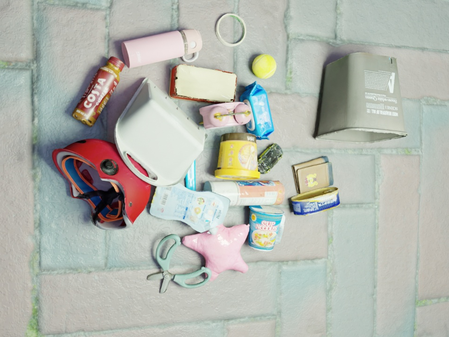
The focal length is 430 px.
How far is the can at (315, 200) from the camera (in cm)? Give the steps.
Opposite edges: (292, 207), (339, 195)
Physical size parallel to the image plane ≈ 13.9 cm
Size in the image = √((339 − 292)² + (207 − 195)²) = 49 px
Distance = focal length × physical size / size in the image = 430 × 13.9 / 49 = 122.0 cm
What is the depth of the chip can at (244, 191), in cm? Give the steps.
Opposite edges: (203, 190), (284, 189)
Physical size parallel to the image plane ≈ 21.9 cm
Size in the image = √((284 − 203)² + (190 − 189)²) = 81 px
Distance = focal length × physical size / size in the image = 430 × 21.9 / 81 = 116.3 cm
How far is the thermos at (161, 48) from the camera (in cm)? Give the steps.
Opposite edges: (122, 54), (202, 42)
Physical size parallel to the image plane ≈ 20.4 cm
Size in the image = √((202 − 122)² + (54 − 42)²) = 81 px
Distance = focal length × physical size / size in the image = 430 × 20.4 / 81 = 108.3 cm
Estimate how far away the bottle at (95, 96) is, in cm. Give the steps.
Opposite edges: (118, 58), (81, 122)
Physical size parallel to the image plane ≈ 17.8 cm
Size in the image = √((118 − 81)² + (122 − 58)²) = 74 px
Distance = focal length × physical size / size in the image = 430 × 17.8 / 74 = 103.4 cm
